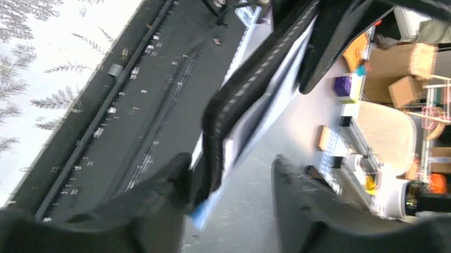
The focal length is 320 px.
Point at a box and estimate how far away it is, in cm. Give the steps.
Pixel: (407, 88)
Endpoints: (391, 98), (421, 83)
Apparent span = √((421 − 391)² + (98 − 83)²) = 34 px
True span ≈ 34.1 cm
Distance = focal length × true span ÷ apparent span = 320 × 34.1 ÷ 34 = 320.9 cm
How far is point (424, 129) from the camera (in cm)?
376.3
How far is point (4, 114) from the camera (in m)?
0.25
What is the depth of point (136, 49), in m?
0.34
